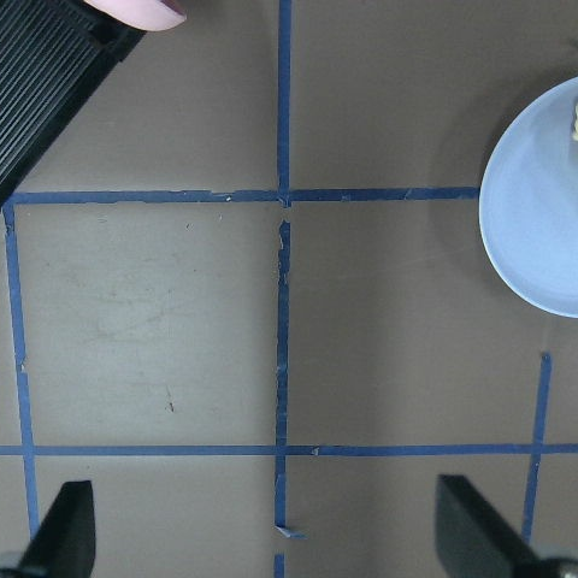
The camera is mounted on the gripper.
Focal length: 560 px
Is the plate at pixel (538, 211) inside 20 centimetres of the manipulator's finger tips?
No.
